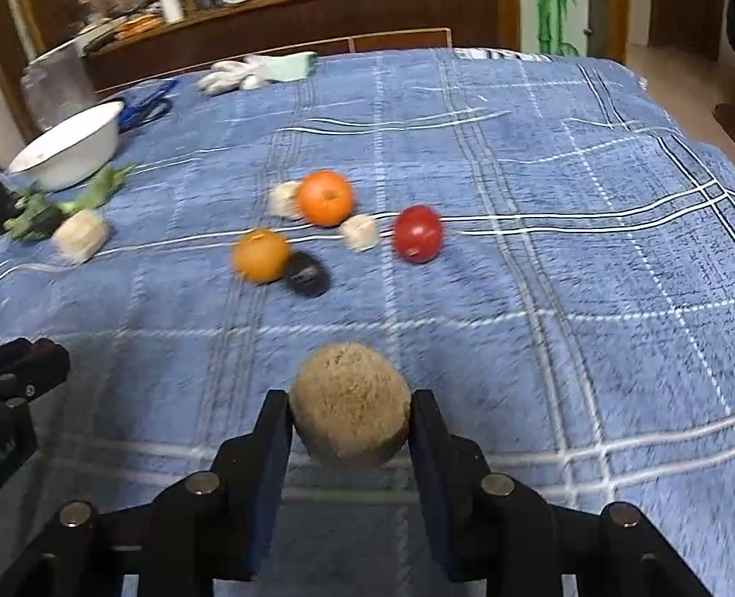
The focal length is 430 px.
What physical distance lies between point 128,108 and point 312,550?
628 mm

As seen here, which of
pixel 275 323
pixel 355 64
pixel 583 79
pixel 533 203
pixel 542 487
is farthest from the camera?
pixel 355 64

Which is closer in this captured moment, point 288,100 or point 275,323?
point 275,323

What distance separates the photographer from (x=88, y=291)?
25.5 cm

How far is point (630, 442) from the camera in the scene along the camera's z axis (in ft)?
0.482

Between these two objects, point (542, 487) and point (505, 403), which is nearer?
point (542, 487)

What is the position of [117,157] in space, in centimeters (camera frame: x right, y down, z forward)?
(-28.0, -15.9, 41.2)

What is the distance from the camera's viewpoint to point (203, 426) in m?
0.180

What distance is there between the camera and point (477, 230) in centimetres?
25.2

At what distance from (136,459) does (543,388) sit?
0.185 meters

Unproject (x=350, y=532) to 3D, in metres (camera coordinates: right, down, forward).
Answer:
(-0.005, 0.086, 0.143)

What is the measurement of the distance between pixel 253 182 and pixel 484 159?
0.581ft

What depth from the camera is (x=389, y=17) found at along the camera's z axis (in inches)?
28.82

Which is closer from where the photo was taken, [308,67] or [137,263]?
[137,263]

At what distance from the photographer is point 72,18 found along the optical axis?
86.9 centimetres

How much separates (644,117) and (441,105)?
20.7cm

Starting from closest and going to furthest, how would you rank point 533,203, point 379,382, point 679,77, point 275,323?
point 379,382, point 275,323, point 533,203, point 679,77

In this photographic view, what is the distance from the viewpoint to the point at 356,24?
74.5cm

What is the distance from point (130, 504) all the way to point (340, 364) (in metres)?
0.129

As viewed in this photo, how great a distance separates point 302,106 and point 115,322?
294 mm

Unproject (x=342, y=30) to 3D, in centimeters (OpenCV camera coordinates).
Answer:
(-4.4, -54.1, 75.5)

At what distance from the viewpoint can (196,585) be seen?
0.158 ft

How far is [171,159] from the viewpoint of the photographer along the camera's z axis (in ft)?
1.236
